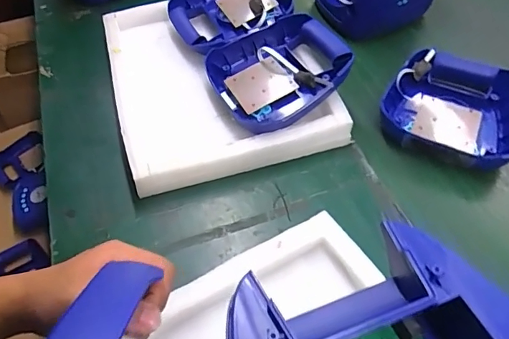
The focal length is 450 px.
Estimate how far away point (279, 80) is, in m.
0.590
